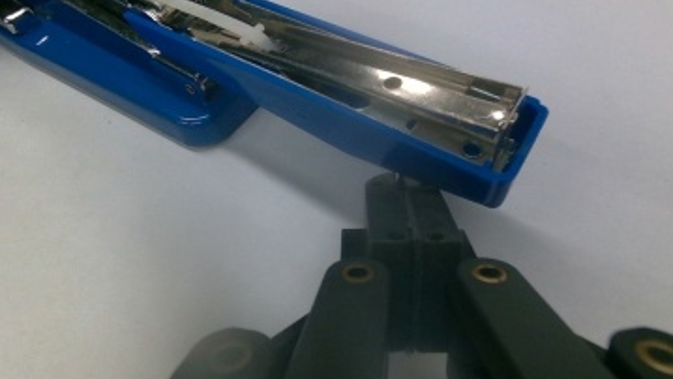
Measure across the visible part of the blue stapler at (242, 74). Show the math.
Actual size ≈ 4.4 cm
Edge pixels: (219, 141), (267, 2)
Apparent size = √((267 - 219)² + (141 - 2)²) = 147 px
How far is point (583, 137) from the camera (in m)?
0.130
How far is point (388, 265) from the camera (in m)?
0.075
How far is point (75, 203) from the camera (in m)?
0.119
